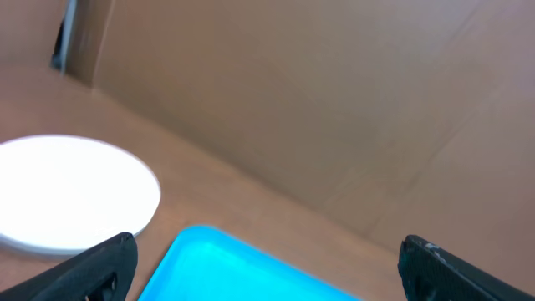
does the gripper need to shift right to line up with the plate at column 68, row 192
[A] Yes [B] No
B

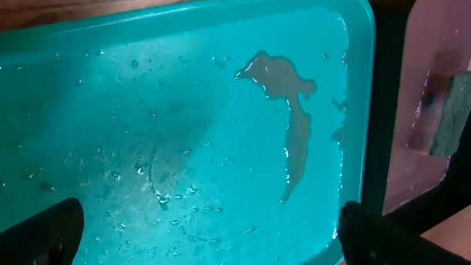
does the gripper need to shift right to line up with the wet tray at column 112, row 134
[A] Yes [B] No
B

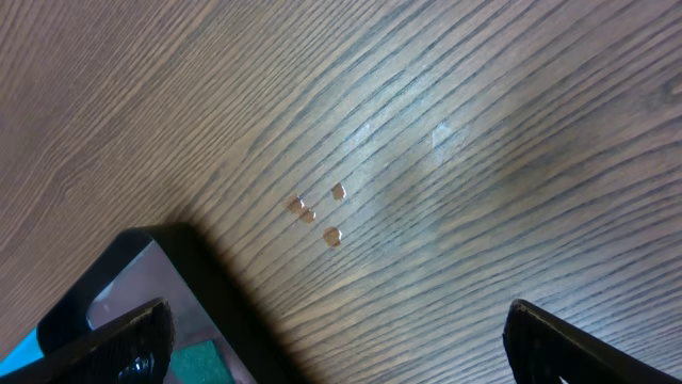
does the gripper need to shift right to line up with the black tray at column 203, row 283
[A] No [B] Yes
A

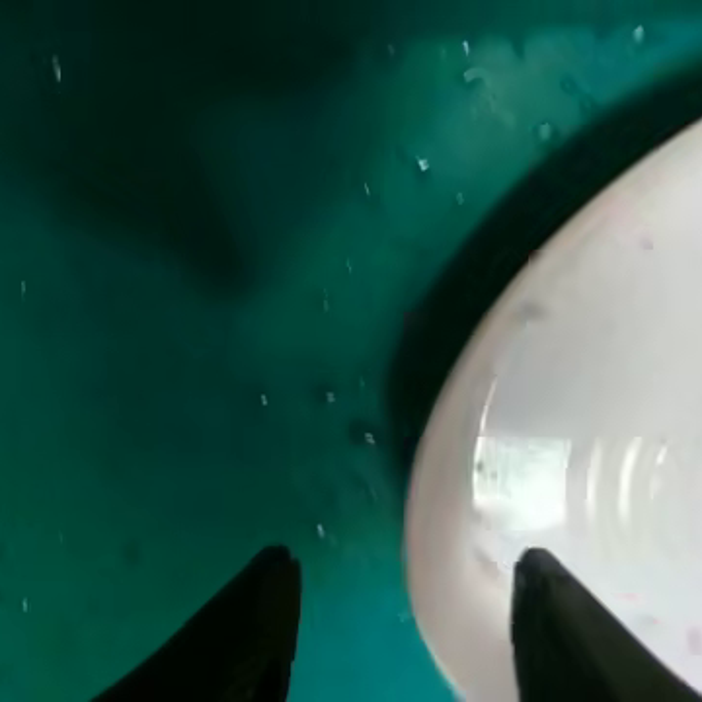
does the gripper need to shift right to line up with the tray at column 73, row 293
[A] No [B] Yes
A

